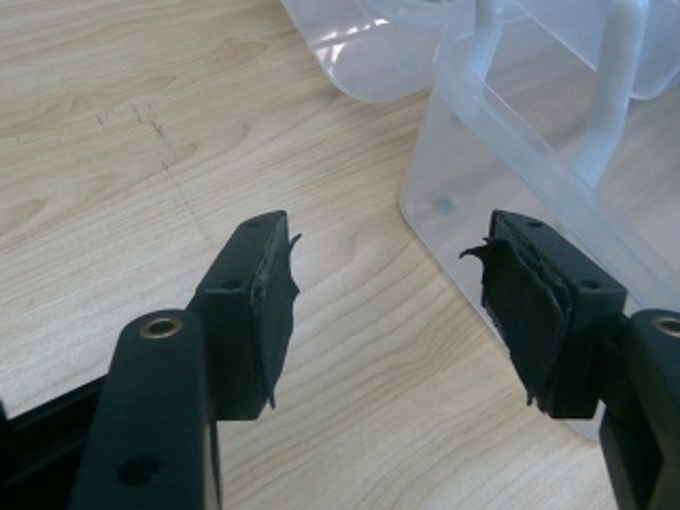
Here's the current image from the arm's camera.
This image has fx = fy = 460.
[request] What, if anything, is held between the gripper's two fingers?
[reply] Nothing
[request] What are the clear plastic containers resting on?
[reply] A wood-grain surface
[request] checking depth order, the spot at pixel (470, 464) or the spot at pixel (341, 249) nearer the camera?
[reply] Going with the spot at pixel (470, 464).
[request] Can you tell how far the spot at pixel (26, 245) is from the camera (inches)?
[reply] The spot at pixel (26, 245) sits about 9.1 inches away.
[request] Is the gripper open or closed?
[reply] Open
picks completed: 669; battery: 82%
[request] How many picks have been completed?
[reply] 669 picks have been completed.
